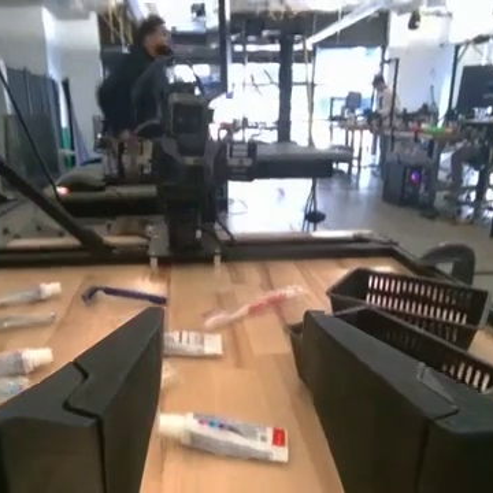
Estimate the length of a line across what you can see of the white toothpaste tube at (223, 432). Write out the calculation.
True size ≈ 2.5 cm
Edge pixels: (220, 453), (226, 420)
Size in pixels = √((226 − 220)² + (453 − 420)²) = 34 px
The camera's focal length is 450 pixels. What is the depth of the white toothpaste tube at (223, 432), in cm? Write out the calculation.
Depth = focal length × true size / size in pixels = 450 × 2.5 / 34 = 33.1 cm
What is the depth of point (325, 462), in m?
0.330
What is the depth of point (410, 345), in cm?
41.9
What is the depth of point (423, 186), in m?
4.397
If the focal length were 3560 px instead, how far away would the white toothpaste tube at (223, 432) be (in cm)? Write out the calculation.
Depth = focal length × true size / size in pixels = 3560 × 2.5 / 34 = 261.8 cm
